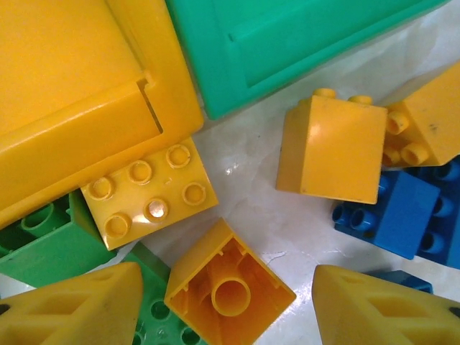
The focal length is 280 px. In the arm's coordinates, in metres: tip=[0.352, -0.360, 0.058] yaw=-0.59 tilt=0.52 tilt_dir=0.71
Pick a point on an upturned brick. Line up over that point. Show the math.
Upturned brick: pixel (230, 284)
Where the gripper would land: (226, 276)
Gap right in the picture ≈ 0.002 m
Gap up in the picture ≈ -0.005 m
Picture right, in the arm's axes = (cos(yaw), sin(yaw)) = (cos(-0.59), sin(-0.59)) = (0.831, -0.556)
Picture up, in the arm's axes = (-sin(yaw), cos(yaw)) = (0.556, 0.831)
Move = gap right × picture right + gap up × picture up = 0.002 × (0.831, -0.556) + (-0.005) × (0.556, 0.831) = (-0.001, -0.005) m
Goal = tip + move = (0.352, -0.360) + (-0.001, -0.005) = (0.351, -0.365) m
Distance to move = √((-0.001)² + (-0.005)²) = 0.005 m
Lined up before moving (within 0.02 m)? 0.005 < 0.02, so yes
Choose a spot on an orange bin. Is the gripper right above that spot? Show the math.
Orange bin: pixel (72, 94)
Where the gripper would land: (226, 276)
Gap right in the picture ≈ -0.064 m
Gap up in the picture ≈ 0.070 m
Picture right, in the arm's axes = (cos(yaw), sin(yaw)) = (cos(-0.59), sin(-0.59)) = (0.831, -0.556)
Picture up, in the arm's axes = (-sin(yaw), cos(yaw)) = (0.556, 0.831)
Move = gap right × picture right + gap up × picture up = -0.064 × (0.831, -0.556) + 0.070 × (0.556, 0.831) = (-0.014, 0.094) m
Goal = tip + move = (0.352, -0.360) + (-0.014, 0.094) = (0.338, -0.266) m
Distance to move = √((-0.014)² + 0.094²) = 0.095 m
Lined up (within 0.02 m)? 0.095 ≥ 0.02, so no
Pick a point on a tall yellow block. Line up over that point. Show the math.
Tall yellow block: pixel (332, 147)
Where the gripper would land: (226, 276)
Gap right in the picture ≈ 0.041 m
Gap up in the picture ≈ 0.045 m
Picture right, in the arm's axes = (cos(yaw), sin(yaw)) = (cos(-0.59), sin(-0.59)) = (0.831, -0.556)
Picture up, in the arm's axes = (-sin(yaw), cos(yaw)) = (0.556, 0.831)
Move = gap right × picture right + gap up × picture up = 0.041 × (0.831, -0.556) + 0.045 × (0.556, 0.831) = (0.059, 0.015) m
Goal = tip + move = (0.352, -0.360) + (0.059, 0.015) = (0.411, -0.345) m
Distance to move = √(0.059² + 0.015²) = 0.061 m
Lined up before moving (within 0.02 m)? 0.061 ≥ 0.02, so no
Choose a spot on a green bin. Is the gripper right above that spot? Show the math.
Green bin: pixel (287, 43)
Where the gripper would land: (226, 276)
Gap right in the picture ≈ 0.019 m
Gap up in the picture ≈ 0.079 m
Picture right, in the arm's axes = (cos(yaw), sin(yaw)) = (cos(-0.59), sin(-0.59)) = (0.831, -0.556)
Picture up, in the arm's axes = (-sin(yaw), cos(yaw)) = (0.556, 0.831)
Move = gap right × picture right + gap up × picture up = 0.019 × (0.831, -0.556) + 0.079 × (0.556, 0.831) = (0.060, 0.055) m
Goal = tip + move = (0.352, -0.360) + (0.060, 0.055) = (0.412, -0.305) m
Distance to move = √(0.060² + 0.055²) = 0.081 m
Lined up (within 0.02 m)? 0.081 ≥ 0.02, so no
